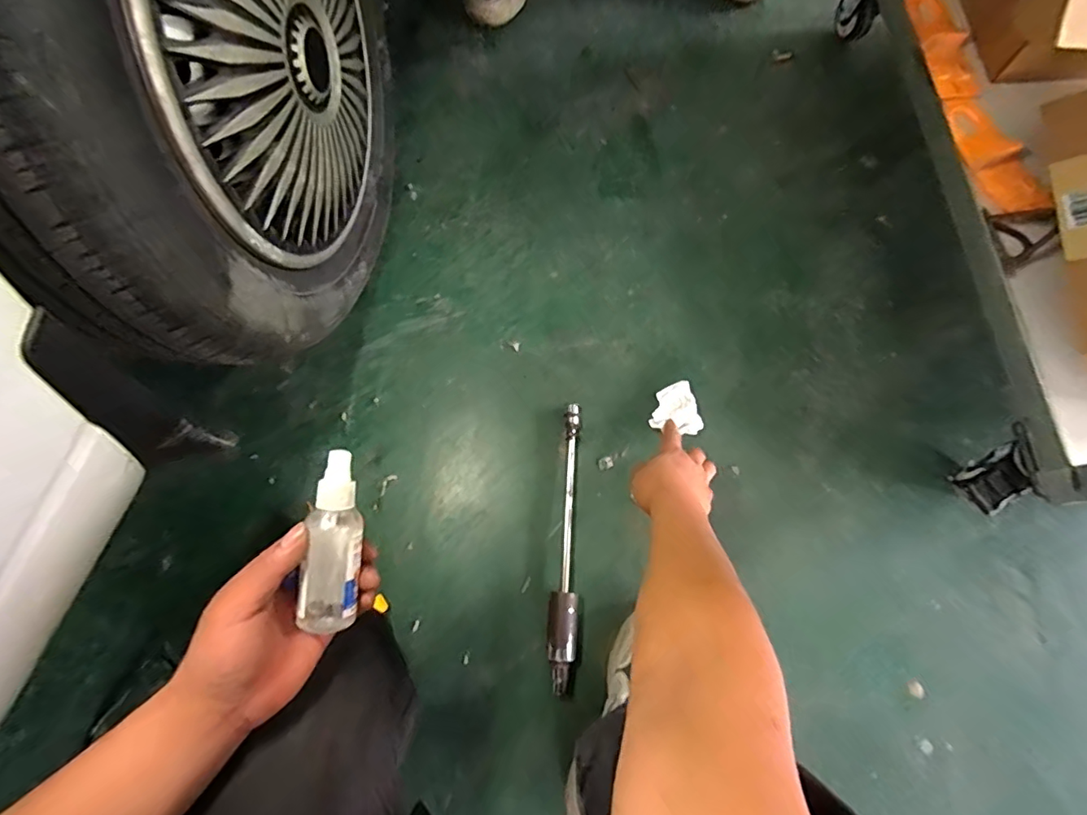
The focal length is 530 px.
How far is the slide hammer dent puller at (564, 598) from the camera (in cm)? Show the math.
Opposite edges: (566, 408), (566, 696)
Real size ~ 38.7 cm
Size in the image = 696 - 408 = 288 px
Distance = focal length * real size / size in the image = 530 * 38.7 / 288 = 71.2 cm
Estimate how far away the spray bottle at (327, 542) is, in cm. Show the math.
Opposite edges: (341, 449), (325, 635)
Real size ~ 14.1 cm
Size in the image = sqrt((341 - 325)**2 + (635 - 449)**2) = 187 px
Distance = focal length * real size / size in the image = 530 * 14.1 / 187 = 40.0 cm
